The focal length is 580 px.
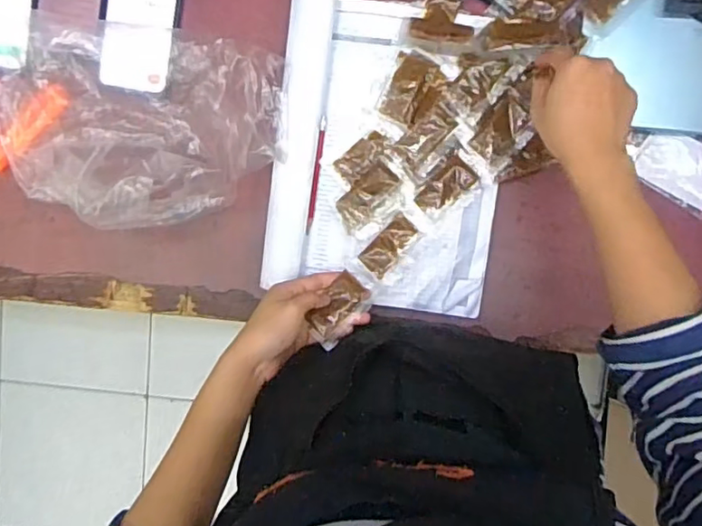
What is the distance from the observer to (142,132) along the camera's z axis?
0.593 m

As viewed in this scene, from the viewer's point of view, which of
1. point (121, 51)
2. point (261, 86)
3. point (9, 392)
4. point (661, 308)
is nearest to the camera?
point (661, 308)

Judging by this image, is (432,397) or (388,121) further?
(388,121)

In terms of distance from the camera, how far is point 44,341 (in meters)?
1.561

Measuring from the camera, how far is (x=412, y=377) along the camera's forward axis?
456 mm

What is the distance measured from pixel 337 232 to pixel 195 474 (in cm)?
26.1

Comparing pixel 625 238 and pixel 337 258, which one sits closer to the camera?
pixel 625 238

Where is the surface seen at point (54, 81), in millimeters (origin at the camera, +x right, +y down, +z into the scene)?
(-299, -183, 588)

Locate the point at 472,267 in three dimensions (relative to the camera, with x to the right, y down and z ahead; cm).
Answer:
(12.3, 0.4, 58.8)

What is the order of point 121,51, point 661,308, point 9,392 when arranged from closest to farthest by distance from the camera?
point 661,308 → point 121,51 → point 9,392

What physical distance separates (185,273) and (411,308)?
25.1 cm

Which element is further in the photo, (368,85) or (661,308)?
(368,85)

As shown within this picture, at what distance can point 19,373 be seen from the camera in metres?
1.614

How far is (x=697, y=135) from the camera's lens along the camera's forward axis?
555 millimetres

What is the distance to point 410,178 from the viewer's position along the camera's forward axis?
575mm

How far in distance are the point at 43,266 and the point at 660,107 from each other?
0.678 metres

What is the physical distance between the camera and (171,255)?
25.27 inches

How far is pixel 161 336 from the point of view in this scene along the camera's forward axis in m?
1.529

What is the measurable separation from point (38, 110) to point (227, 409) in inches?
14.20

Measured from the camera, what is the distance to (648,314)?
422 mm

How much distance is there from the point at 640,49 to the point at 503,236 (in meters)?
0.211

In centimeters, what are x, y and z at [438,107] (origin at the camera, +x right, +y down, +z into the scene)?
(8.5, -15.3, 57.0)

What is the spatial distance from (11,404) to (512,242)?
1.586 meters
